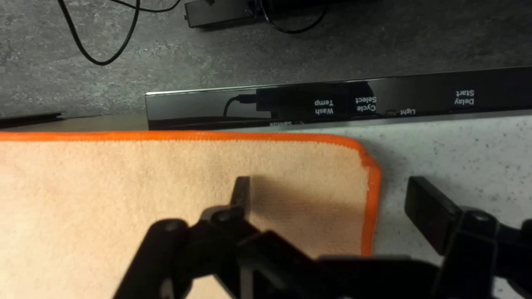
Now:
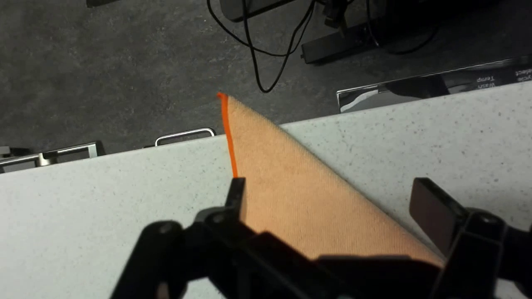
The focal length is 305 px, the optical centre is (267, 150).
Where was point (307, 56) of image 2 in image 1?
[191, 19]
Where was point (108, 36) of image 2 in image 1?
out of view
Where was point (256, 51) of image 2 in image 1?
[131, 2]
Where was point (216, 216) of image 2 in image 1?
on the gripper
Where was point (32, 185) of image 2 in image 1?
out of view
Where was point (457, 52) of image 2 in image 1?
[342, 39]
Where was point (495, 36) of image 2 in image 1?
[375, 29]
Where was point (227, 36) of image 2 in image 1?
out of view
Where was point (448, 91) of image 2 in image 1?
[280, 114]
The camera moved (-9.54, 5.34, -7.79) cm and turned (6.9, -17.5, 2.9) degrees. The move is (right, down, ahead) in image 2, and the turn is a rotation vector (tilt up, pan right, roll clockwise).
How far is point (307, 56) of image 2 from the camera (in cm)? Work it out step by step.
Same point in image 1: (191, 19)
Lens distortion: small
Corrected for the turn = (191, 19) rotated by (-6.9, 17.5, -2.9) degrees = (282, 65)
Shift in x = 282 - 307 = -25 px
Pixels from centre = 282 - 267 = 15 px
Depth = (focal length * move right - pixels from centre * move ahead) / shift = (305 * (-9.54) - 15 * (-7.79)) / (-25) = (-2909.7 - (-116.85)) / (-25) = -2792.85 / (-25) = 111.7 cm
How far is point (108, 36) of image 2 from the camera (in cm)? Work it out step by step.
Same point in image 1: out of view, so can't triangulate
Depth by eye: about 156.7 cm
